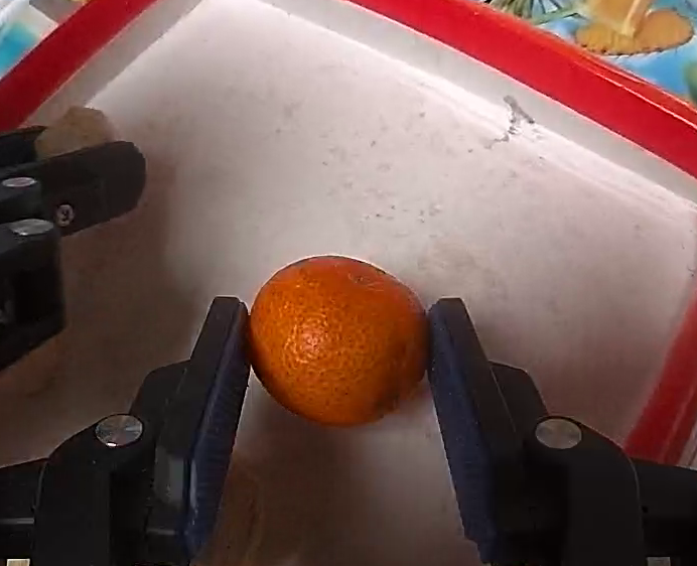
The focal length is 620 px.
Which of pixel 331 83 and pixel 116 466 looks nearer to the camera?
pixel 116 466

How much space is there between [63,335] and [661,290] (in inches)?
6.06

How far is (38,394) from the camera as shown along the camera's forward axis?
149 millimetres

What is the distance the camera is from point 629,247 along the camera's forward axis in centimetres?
14.5

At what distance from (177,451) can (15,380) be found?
0.10 meters

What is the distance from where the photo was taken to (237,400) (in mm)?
108

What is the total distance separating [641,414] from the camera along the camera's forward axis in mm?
130

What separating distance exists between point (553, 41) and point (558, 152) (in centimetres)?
3.2

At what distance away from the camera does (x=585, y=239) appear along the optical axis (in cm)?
14.8

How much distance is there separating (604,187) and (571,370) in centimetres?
5.1

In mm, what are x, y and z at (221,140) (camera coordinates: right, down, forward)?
(-37, -41, 175)

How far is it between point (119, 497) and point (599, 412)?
0.10 meters

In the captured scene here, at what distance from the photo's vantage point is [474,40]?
0.508 ft

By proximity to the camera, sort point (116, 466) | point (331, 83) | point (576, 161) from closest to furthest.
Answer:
1. point (116, 466)
2. point (576, 161)
3. point (331, 83)

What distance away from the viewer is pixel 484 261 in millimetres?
150

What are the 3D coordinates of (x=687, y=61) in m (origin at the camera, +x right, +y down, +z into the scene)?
(0.110, -0.065, 0.168)

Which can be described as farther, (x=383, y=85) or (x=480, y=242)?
(x=383, y=85)

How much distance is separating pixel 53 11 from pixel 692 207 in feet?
0.76

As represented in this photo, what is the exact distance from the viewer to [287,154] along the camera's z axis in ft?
0.56

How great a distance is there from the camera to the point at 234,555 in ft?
0.42

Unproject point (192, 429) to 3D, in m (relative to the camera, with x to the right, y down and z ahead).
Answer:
(-0.022, 0.021, 0.085)

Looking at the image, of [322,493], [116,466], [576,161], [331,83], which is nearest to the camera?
[116,466]

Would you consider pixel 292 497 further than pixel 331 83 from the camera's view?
No
